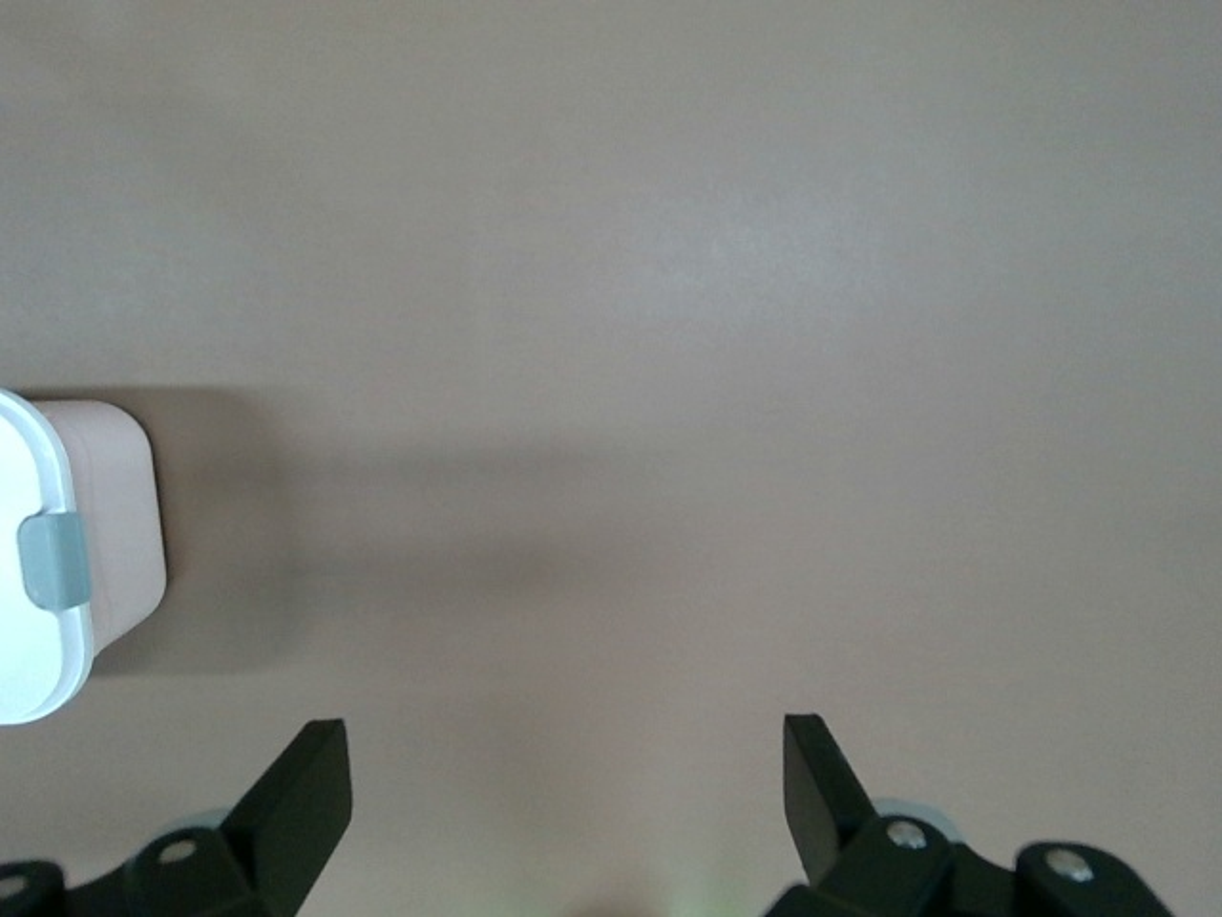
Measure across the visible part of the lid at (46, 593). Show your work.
Real span: about 20.4 cm
Endpoints: (46, 421), (46, 713)
Span in pixels = 713 - 421 = 292 px
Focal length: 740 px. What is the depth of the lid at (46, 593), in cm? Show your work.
Depth = focal length * real span / span in pixels = 740 * 20.4 / 292 = 51.7 cm
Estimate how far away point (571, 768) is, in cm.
67.2
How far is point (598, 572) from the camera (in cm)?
64.0
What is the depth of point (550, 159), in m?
0.584
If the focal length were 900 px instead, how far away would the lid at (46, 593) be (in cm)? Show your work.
Depth = focal length * real span / span in pixels = 900 * 20.4 / 292 = 62.9 cm
